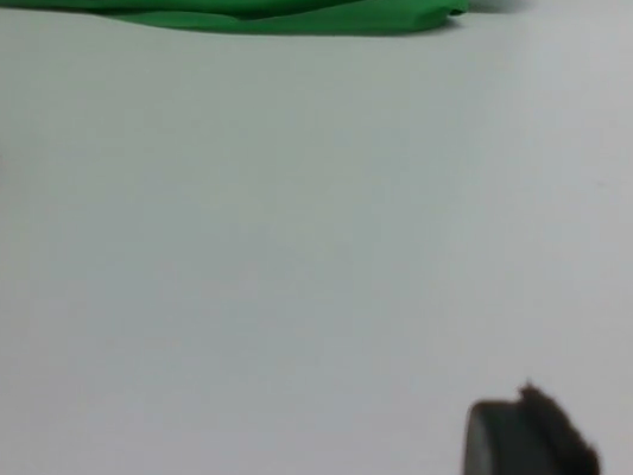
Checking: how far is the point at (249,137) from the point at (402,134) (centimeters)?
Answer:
7.7 centimeters.
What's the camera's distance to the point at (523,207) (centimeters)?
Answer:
49.4 centimeters.
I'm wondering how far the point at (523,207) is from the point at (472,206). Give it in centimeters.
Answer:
2.3 centimeters.
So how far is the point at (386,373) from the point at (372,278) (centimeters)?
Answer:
5.9 centimeters.
